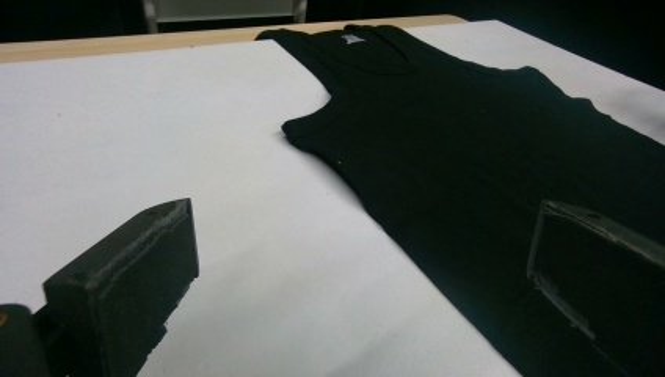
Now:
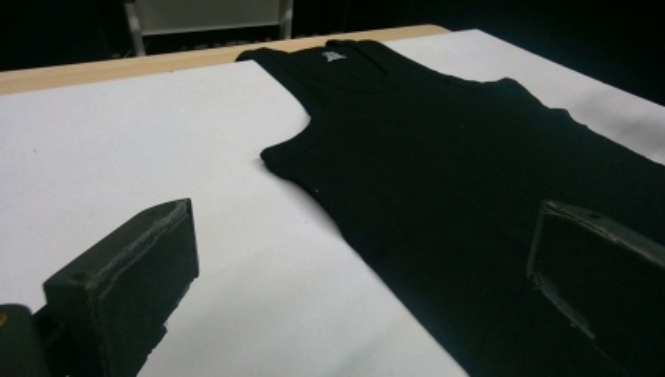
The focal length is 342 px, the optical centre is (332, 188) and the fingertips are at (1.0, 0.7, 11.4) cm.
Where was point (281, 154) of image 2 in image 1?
[302, 128]
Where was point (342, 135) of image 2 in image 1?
[363, 113]
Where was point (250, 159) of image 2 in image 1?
[271, 131]
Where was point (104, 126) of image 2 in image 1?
[126, 94]
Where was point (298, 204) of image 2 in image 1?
[319, 176]
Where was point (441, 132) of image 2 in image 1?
[462, 115]
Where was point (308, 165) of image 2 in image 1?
[329, 139]
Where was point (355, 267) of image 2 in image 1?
[376, 240]
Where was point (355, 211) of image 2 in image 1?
[376, 184]
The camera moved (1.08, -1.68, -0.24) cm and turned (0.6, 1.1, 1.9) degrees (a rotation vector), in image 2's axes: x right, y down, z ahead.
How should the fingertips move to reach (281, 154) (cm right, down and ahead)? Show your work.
Same point in image 1: (302, 128)
Lens distortion: small
Corrected for the turn = (302, 128) rotated by (-0.6, -1.1, -1.9) degrees = (294, 133)
Disparity in y = 133 - 154 = -21 px
Pixels from centre = 133 - 188 = -55 px
Depth = (focal length × move down - pixels from centre × move ahead) / disparity = (342 × (-1.68) - (-55) × (-0.24)) / (-21) = (-574.56 - 13.2) / (-21) = -587.76 / (-21) = 28.0 cm
Right of the camera = (x - centre x) × depth / focal length = (281 - 332) × 28.0 / 342 = -4.2 cm
Down from the camera = (y - centre y) × depth / focal length = (154 - 188) × 28.0 / 342 = -2.8 cm
Offset = (right, down, depth) - fingertips = (-4.2, -2.8, 28.0) - (1.0, 0.7, 11.4) = (-5.2, -3.5, 16.6) cm
Would the fingertips close on that exact spot? no
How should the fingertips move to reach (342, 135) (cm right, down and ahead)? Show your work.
Same point in image 1: (363, 113)
Lens distortion: small
Corrected for the turn = (363, 113) rotated by (-0.6, -1.1, -1.9) degrees = (354, 116)
Disparity in y = 116 - 135 = -19 px
Pixels from centre = 116 - 188 = -72 px
Depth = (focal length × move down - pixels from centre × move ahead) / disparity = (342 × (-1.68) - (-72) × (-0.24)) / (-19) = (-574.56 - 17.28) / (-19) = -591.84 / (-19) = 31.1 cm
Right of the camera = (x - centre x) × depth / focal length = (342 - 332) × 31.1 / 342 = 0.9 cm
Down from the camera = (y - centre y) × depth / focal length = (135 - 188) × 31.1 / 342 = -4.8 cm
Offset = (right, down, depth) - fingertips = (0.9, -4.8, 31.1) - (1.0, 0.7, 11.4) = (-0.1, -5.5, 19.7) cm
Would the fingertips close on that exact spot? no
